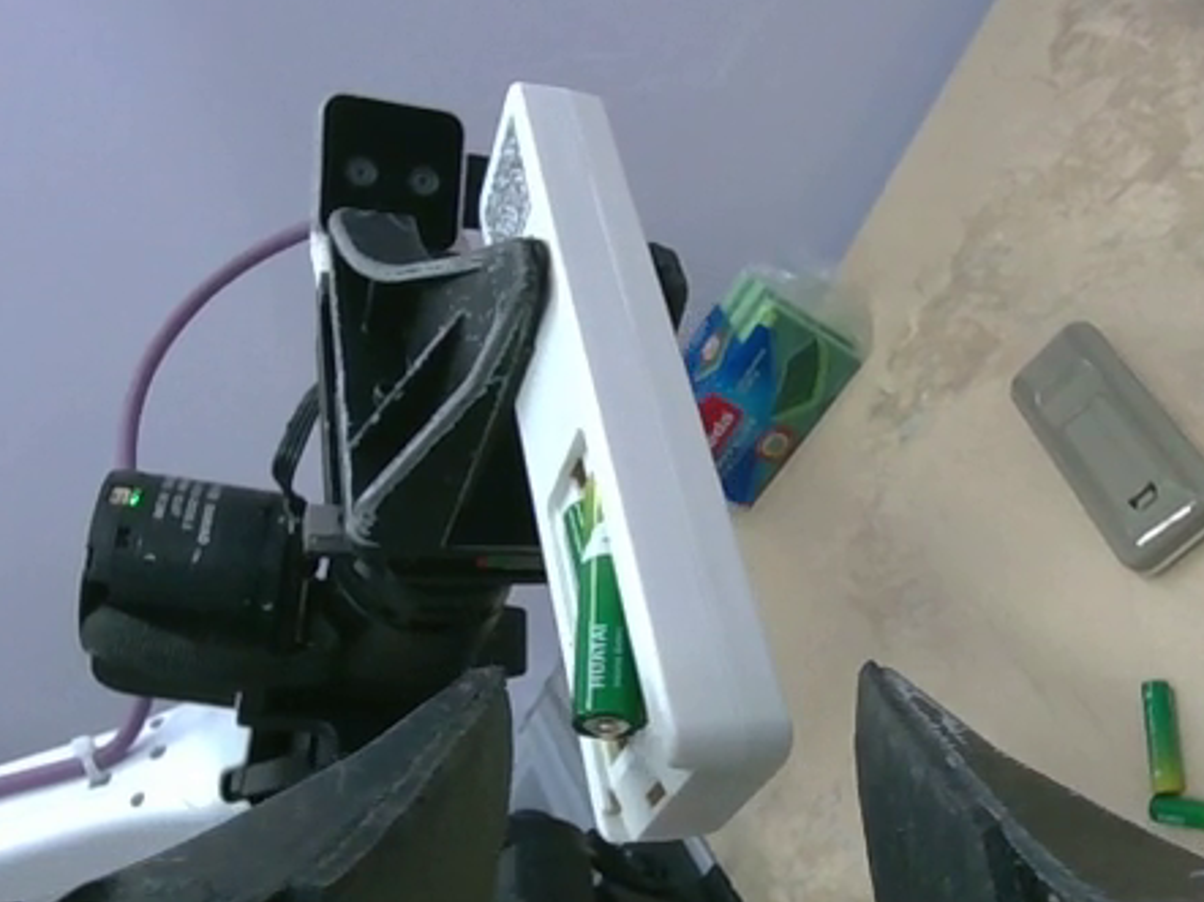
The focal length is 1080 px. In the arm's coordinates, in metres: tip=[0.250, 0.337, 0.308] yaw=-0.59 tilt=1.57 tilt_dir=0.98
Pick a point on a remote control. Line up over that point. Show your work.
Remote control: pixel (644, 494)
Going straight down, the gripper lands at: (678, 690)
Error right in the picture ~ 0.004 m
Error up in the picture ~ 0.028 m
Picture right, in the arm's axes = (cos(yaw), sin(yaw)) = (cos(-0.59), sin(-0.59)) = (0.831, -0.556)
Picture up, in the arm's axes = (-sin(yaw), cos(yaw)) = (0.556, 0.831)
Move = error right * picture right + error up * picture up = 0.004 * (0.831, -0.556) + 0.028 * (0.556, 0.831) = (0.019, 0.021) m
New position = tip + move = (0.250, 0.337) + (0.019, 0.021) = (0.269, 0.358) m
Length of the move = sqrt(0.019**2 + 0.021**2) = 0.028 m
Lined up already (within 0.02 m)? 0.028 >= 0.02, so no
